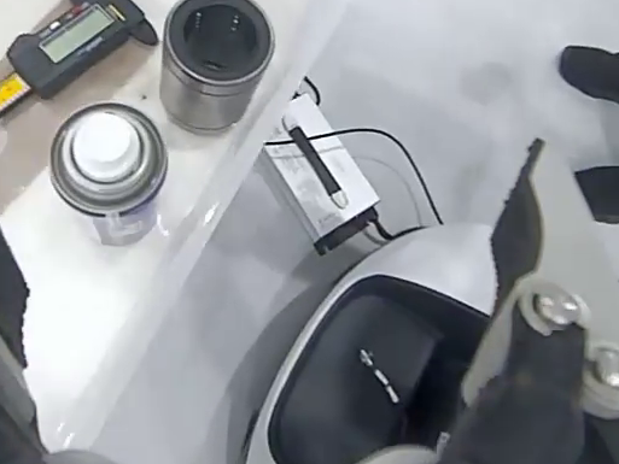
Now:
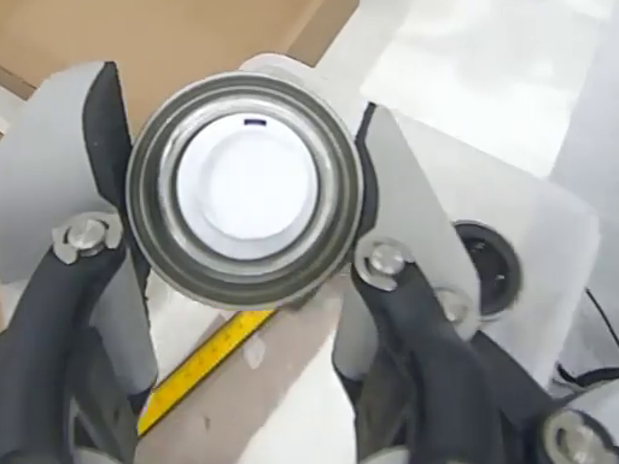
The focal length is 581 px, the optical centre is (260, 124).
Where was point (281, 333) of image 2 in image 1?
[27, 123]
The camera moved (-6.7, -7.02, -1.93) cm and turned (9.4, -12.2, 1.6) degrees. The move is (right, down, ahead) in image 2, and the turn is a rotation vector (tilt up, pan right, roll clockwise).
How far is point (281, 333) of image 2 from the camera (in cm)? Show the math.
Match in image 1: (27, 123)
Lens distortion: small
Corrected for the turn = (27, 123) rotated by (-9.4, 12.2, -1.6) degrees = (161, 221)
Disparity in x = 161 - 281 = -120 px
Pixels from centre = 161 - 260 = -99 px
Depth = (focal length · move right - pixels from centre · move ahead) / disparity = (581 · (-6.7) - (-99) · (-1.93)) / (-120) = (-3892.7 - 191.07) / (-120) = -4083.77 / (-120) = 34.0 cm
